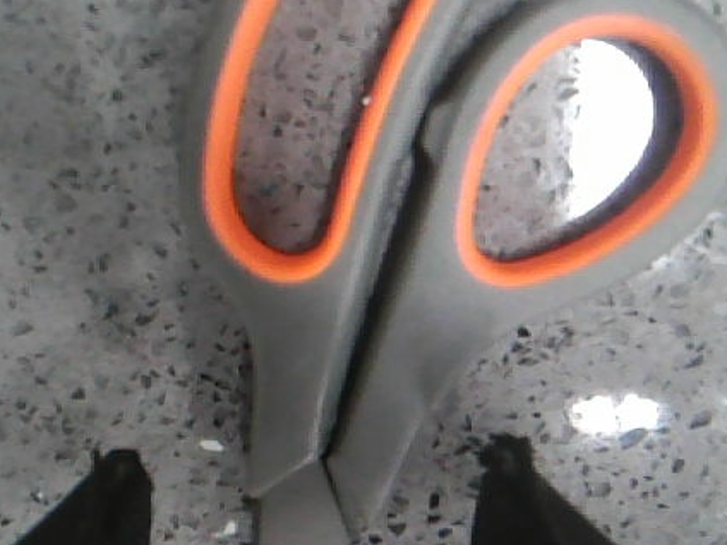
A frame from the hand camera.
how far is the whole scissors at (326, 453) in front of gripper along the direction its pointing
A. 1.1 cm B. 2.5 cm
B. 2.5 cm
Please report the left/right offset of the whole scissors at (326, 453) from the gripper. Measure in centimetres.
0.3 cm to the right.
